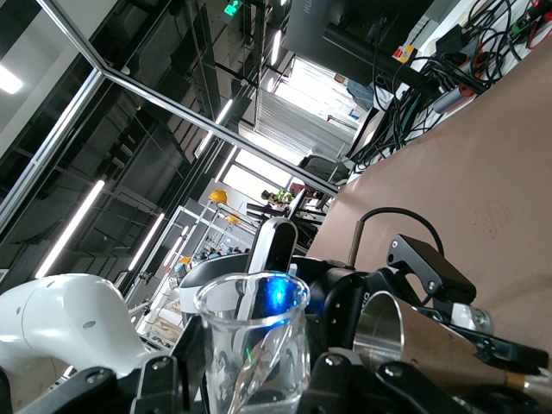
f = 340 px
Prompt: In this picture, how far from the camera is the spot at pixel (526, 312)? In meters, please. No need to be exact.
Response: 0.27m

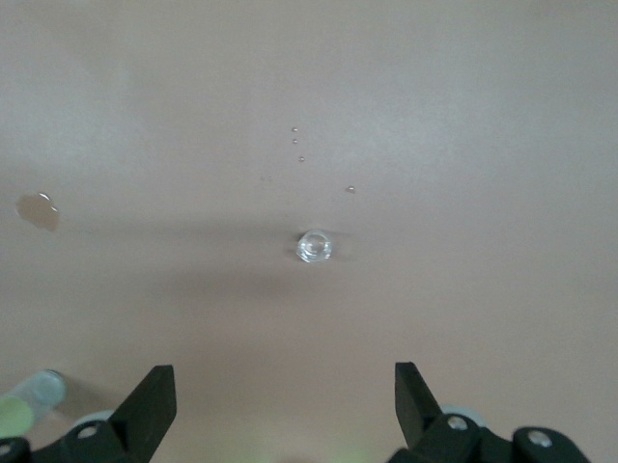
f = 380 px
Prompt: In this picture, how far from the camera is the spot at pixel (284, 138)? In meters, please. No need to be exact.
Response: 0.62m

